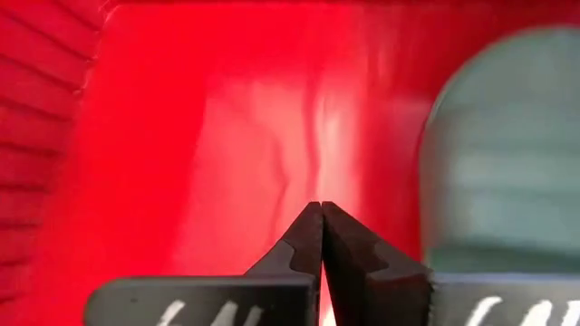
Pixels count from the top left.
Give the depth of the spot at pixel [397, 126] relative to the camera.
Approximately 195 millimeters
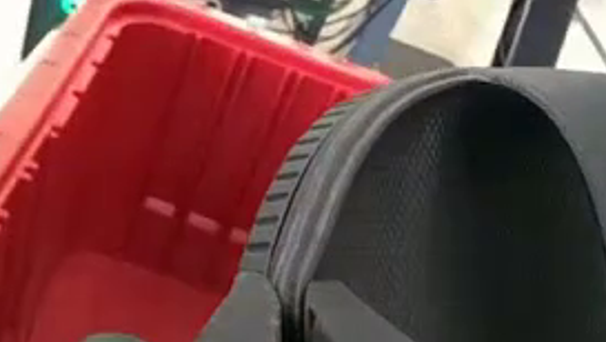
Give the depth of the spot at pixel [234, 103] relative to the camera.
Approximately 449 millimeters
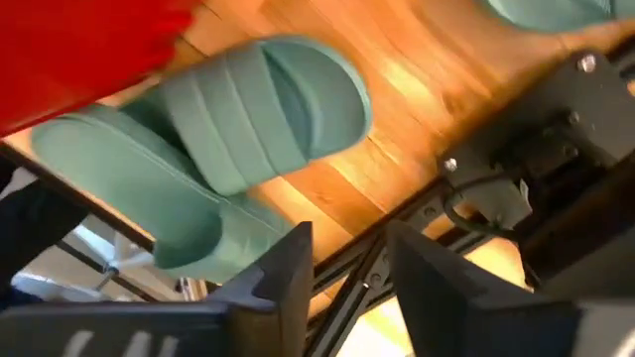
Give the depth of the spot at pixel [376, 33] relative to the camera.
Approximately 236 millimeters
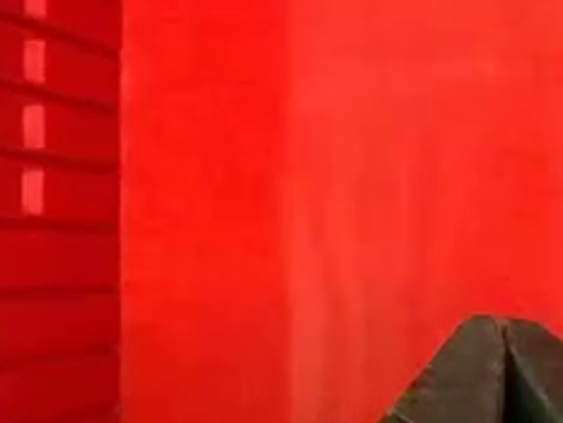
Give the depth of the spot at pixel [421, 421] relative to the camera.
Approximately 71 millimeters
